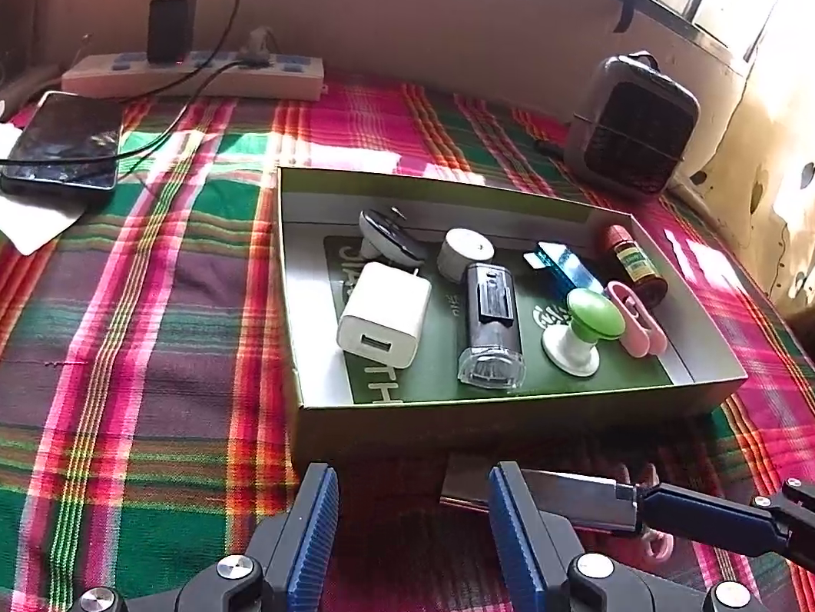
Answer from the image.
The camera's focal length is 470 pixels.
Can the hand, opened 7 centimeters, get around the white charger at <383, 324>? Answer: Yes
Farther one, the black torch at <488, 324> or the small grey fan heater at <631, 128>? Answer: It's the small grey fan heater.
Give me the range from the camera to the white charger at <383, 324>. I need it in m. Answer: The camera is 0.187 meters from the white charger at <383, 324>.
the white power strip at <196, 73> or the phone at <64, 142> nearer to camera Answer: The closer one is the phone.
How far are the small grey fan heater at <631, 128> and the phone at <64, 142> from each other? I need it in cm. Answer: Somewhere around 46.3 centimeters.
